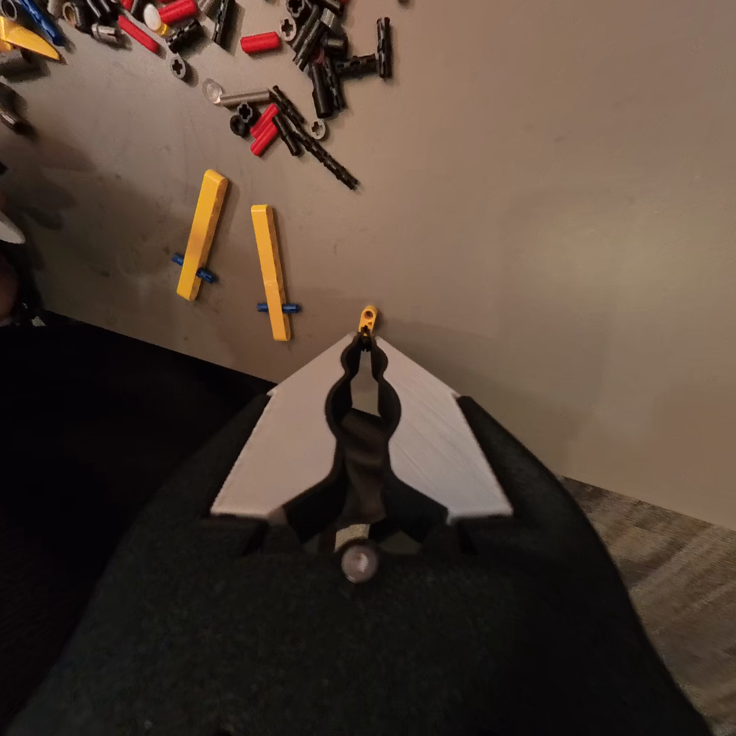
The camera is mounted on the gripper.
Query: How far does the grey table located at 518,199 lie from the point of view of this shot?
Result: ~136mm
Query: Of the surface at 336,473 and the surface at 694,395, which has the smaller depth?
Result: The surface at 336,473
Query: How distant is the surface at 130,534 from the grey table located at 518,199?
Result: ~172mm
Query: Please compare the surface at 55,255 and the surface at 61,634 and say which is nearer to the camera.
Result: The surface at 61,634
